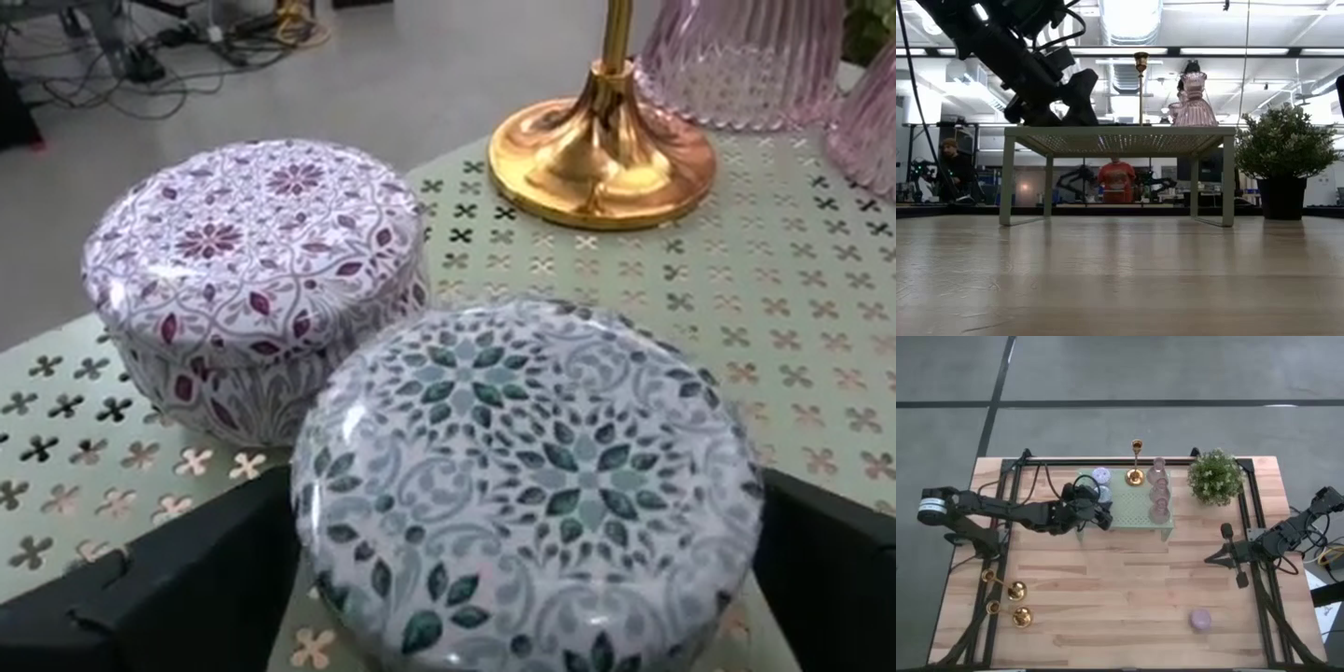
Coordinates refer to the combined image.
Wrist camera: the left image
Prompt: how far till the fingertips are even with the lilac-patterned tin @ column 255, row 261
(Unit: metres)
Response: 0.016

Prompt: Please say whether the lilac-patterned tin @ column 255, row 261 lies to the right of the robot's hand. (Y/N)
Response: N

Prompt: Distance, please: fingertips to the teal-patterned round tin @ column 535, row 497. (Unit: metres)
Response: 0.031

